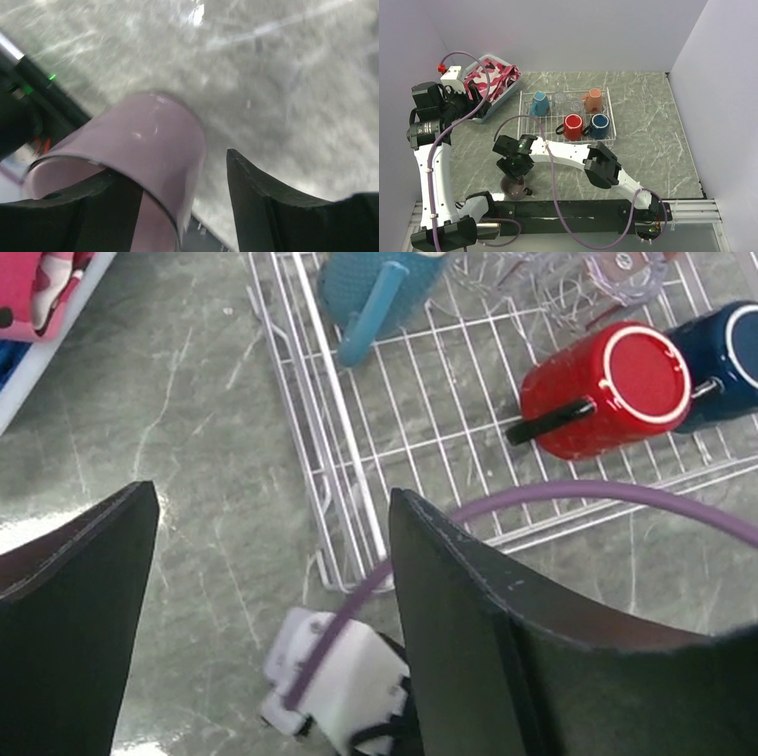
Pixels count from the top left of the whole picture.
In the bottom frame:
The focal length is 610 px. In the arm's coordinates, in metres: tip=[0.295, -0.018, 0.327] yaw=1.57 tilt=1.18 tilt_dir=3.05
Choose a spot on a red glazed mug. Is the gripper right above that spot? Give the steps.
Red glazed mug: at (604, 385)
Where the gripper would land: (198, 572)
Offset right in the image ≈ 0.253 m
Offset up in the image ≈ 0.120 m
Image right, in the arm's axes = (cos(yaw), sin(yaw)) = (cos(1.57), sin(1.57)) = (0.001, 1.000)
Image up, in the arm's axes = (-sin(yaw), cos(yaw)) = (-1.000, 0.001)
Move = offset right × image right + offset up × image up = 0.253 × (0.001, 1.000) + 0.120 × (-1.000, 0.001) = (-0.120, 0.253) m
Goal = tip + move = (0.295, -0.018) + (-0.120, 0.253) = (0.175, 0.235) m
Length of the move = √((-0.120)² + 0.253²) = 0.280 m
Lined up (within 0.02 m)? 0.280 ≥ 0.02, so no
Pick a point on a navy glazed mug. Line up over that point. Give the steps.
Navy glazed mug: at (735, 363)
Where the gripper would land: (198, 572)
Offset right in the image ≈ 0.365 m
Offset up in the image ≈ 0.147 m
Image right, in the arm's axes = (cos(yaw), sin(yaw)) = (cos(1.57), sin(1.57)) = (0.001, 1.000)
Image up, in the arm's axes = (-sin(yaw), cos(yaw)) = (-1.000, 0.001)
Move = offset right × image right + offset up × image up = 0.365 × (0.001, 1.000) + 0.147 × (-1.000, 0.001) = (-0.147, 0.365) m
Goal = tip + move = (0.295, -0.018) + (-0.147, 0.365) = (0.148, 0.347) m
Length of the move = √((-0.147)² + 0.365²) = 0.393 m
Already lined up (within 0.02 m)? 0.393 ≥ 0.02, so no
